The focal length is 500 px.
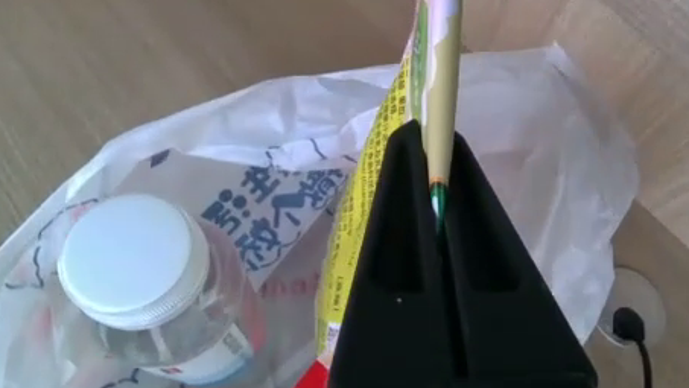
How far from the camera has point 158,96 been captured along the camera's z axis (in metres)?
0.381

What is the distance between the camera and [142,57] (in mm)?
394

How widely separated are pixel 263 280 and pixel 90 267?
0.615 ft

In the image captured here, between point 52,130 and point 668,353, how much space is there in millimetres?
446

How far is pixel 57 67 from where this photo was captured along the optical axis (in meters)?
0.388

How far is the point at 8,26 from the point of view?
0.402 metres

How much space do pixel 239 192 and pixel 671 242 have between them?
0.305 metres

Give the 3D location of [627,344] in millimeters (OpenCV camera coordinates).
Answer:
(185, 98, 321)

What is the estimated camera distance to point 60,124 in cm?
37.0

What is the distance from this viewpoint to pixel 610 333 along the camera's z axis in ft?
1.064

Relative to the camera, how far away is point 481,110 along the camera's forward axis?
0.606 ft

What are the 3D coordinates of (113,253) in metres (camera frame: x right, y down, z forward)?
(-0.068, 0.017, 0.156)

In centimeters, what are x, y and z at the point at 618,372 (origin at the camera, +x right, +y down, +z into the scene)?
(17.5, 11.4, 31.5)

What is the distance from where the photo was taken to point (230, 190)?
33.6cm

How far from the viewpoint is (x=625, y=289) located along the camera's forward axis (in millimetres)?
334
